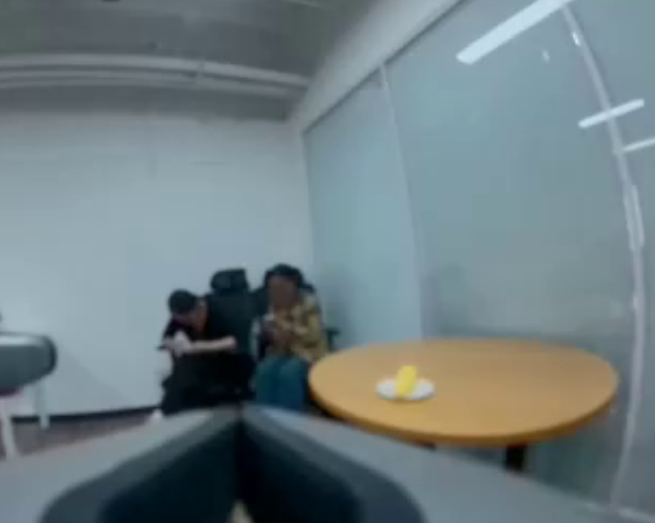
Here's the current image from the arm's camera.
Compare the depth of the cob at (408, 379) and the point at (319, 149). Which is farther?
point at (319, 149)
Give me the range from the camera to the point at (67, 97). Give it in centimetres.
206.0
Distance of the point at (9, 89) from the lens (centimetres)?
176.7
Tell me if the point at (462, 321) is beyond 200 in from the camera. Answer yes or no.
No.
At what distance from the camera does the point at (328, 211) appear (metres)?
2.671
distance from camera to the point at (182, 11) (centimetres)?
204.4
